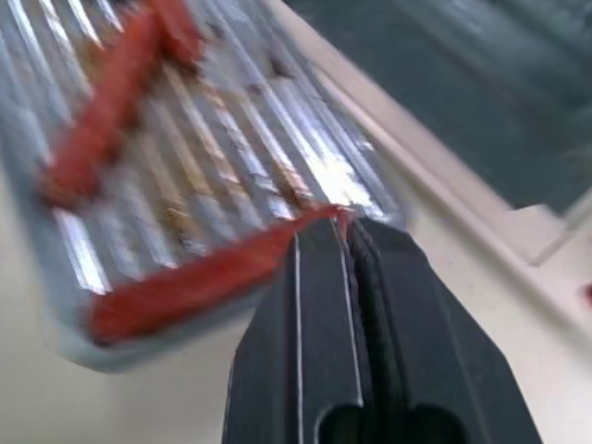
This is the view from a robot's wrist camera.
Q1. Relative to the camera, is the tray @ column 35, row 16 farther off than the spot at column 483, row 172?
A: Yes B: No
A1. B

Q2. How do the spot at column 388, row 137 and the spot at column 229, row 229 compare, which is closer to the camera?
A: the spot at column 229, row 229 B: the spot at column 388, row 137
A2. A

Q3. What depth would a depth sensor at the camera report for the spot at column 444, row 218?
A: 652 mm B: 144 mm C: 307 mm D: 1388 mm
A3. C

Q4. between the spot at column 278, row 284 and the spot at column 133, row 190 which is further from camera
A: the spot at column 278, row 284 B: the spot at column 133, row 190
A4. B

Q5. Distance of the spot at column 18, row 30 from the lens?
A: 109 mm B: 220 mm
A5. B

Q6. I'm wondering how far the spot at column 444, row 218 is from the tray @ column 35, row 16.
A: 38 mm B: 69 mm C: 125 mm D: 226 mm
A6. D

